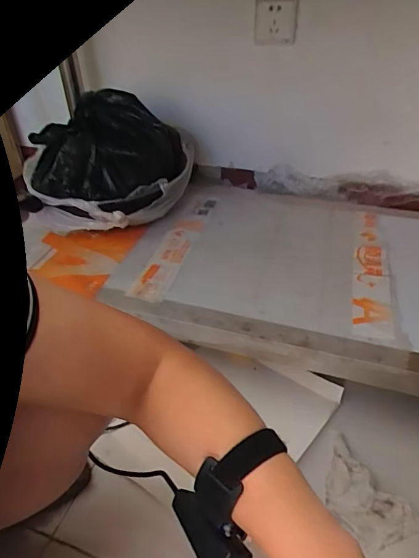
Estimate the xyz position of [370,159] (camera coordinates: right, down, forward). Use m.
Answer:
(0.426, -0.316, 1.115)

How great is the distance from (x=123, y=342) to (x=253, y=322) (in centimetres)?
34.5

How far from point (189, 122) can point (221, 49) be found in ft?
0.870

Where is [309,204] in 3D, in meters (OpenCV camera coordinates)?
(0.223, -0.167, 0.936)

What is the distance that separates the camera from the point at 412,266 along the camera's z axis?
0.764 m

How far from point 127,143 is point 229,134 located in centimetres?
43.7

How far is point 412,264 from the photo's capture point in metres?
0.765

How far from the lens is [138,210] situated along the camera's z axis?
0.791 meters

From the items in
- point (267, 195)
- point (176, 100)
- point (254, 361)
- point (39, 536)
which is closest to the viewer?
point (39, 536)

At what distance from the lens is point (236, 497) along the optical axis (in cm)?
29.5

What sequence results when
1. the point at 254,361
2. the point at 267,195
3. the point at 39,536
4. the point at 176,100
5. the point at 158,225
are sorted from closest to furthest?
the point at 39,536 → the point at 254,361 → the point at 158,225 → the point at 267,195 → the point at 176,100

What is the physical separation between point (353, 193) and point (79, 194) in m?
0.596

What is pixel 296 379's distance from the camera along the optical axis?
2.539 ft

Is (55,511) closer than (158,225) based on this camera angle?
Yes

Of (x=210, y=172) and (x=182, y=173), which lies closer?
(x=182, y=173)

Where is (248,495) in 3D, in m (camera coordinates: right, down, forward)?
(0.027, 0.151, 0.292)

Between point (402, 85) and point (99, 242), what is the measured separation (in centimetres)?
81.0

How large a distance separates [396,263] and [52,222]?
26.01 inches

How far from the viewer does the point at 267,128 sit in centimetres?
104.7

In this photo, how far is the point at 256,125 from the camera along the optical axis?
41.52 inches

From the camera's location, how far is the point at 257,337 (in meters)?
0.625

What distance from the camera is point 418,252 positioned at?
770mm

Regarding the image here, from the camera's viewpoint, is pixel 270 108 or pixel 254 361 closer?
pixel 254 361
